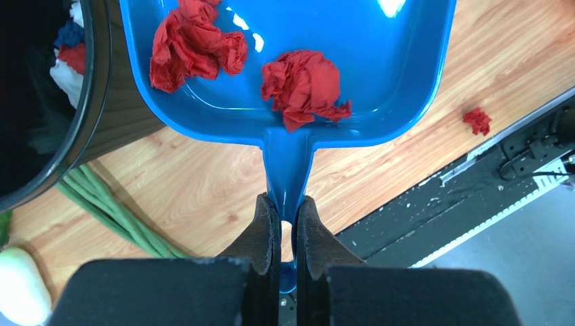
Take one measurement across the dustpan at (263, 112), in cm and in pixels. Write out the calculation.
Real size ~ 10.5 cm
Endpoints: (154, 112), (424, 112)
Apparent size = 424 - 154 = 270 px
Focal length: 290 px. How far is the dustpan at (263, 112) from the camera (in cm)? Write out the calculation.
Distance from the camera = focal length * real size / apparent size = 290 * 10.5 / 270 = 11.3 cm
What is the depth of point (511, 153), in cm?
45.1
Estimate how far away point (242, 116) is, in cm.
13.0
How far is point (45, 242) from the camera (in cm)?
46.0
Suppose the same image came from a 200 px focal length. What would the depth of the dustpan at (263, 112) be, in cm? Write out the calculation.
Distance from the camera = focal length * real size / apparent size = 200 * 10.5 / 270 = 7.8 cm
